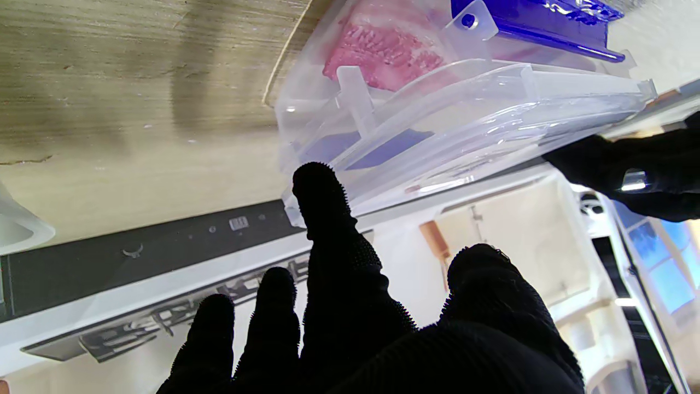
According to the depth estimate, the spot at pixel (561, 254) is 0.787 m from the camera.
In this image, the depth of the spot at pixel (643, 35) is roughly 0.268 m.
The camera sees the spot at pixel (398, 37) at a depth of 0.130 m.
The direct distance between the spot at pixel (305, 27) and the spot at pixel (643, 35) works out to 0.330 m.
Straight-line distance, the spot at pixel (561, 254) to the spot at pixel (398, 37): 0.893 m.
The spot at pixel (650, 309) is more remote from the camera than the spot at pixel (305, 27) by 0.937 m.
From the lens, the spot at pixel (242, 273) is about 0.434 m away.
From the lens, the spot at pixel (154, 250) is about 0.394 m away.
